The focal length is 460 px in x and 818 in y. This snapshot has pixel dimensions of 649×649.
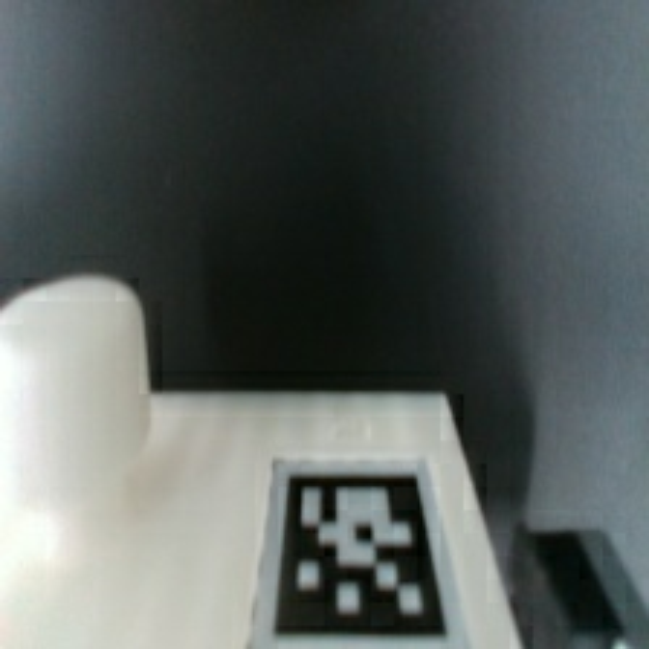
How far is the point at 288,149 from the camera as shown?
7.8 cm

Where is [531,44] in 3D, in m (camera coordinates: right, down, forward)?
(0.033, -0.025, 0.075)

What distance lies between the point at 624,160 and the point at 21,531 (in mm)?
99

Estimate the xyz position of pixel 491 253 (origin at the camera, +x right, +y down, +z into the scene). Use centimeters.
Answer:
(2.9, -0.7, 8.1)

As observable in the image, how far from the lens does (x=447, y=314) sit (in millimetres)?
83

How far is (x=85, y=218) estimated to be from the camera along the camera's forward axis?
0.265 feet

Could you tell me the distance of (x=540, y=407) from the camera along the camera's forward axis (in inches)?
3.41

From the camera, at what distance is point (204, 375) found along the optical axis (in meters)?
0.086

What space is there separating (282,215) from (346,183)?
1.2cm

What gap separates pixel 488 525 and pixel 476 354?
21 millimetres

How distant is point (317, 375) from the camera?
8.6 centimetres

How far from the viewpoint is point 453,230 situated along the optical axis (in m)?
0.080

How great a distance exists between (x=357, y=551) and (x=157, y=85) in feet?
0.175

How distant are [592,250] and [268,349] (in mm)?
59

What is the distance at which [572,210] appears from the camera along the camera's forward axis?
3.14 inches

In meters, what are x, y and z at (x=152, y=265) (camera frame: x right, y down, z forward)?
(-0.032, -0.005, 0.082)

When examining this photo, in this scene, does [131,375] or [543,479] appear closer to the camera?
[131,375]

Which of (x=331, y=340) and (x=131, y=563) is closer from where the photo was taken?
(x=131, y=563)

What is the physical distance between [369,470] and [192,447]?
2.9 cm

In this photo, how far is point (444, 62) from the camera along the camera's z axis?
75 millimetres
